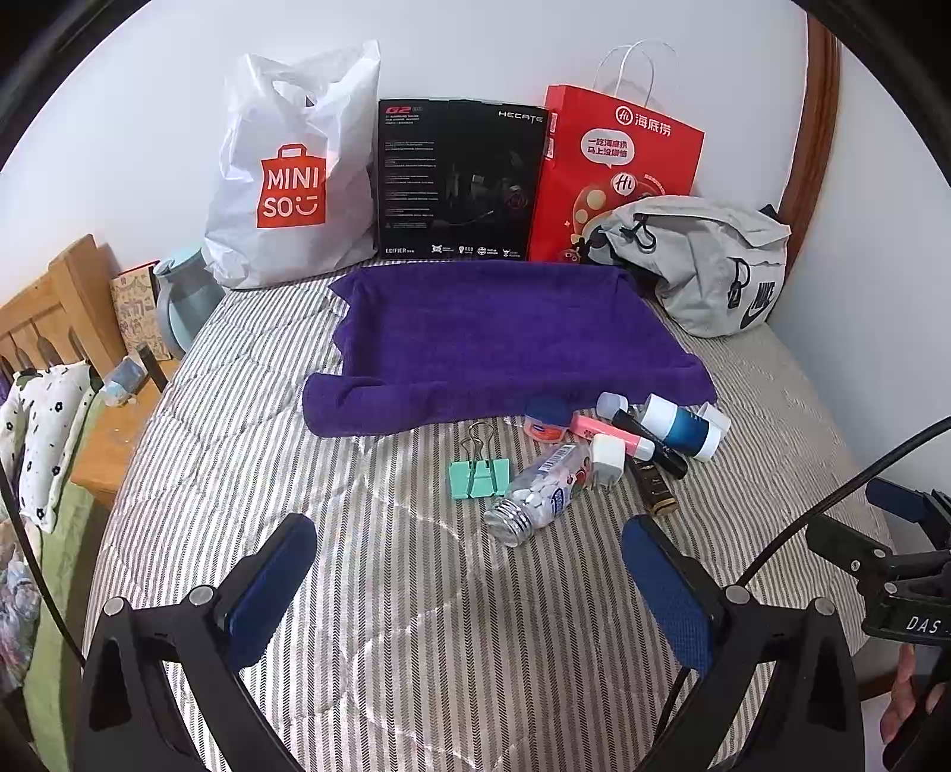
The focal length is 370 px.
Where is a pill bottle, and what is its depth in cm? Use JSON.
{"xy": [539, 492], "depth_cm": 22.2}
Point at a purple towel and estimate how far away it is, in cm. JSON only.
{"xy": [434, 341], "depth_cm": 35.5}
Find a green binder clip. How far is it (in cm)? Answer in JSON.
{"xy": [476, 478], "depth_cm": 25.1}
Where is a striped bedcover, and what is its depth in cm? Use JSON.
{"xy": [427, 644], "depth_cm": 18.2}
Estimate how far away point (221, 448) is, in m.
0.260
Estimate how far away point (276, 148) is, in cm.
28.7
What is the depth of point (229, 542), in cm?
20.8
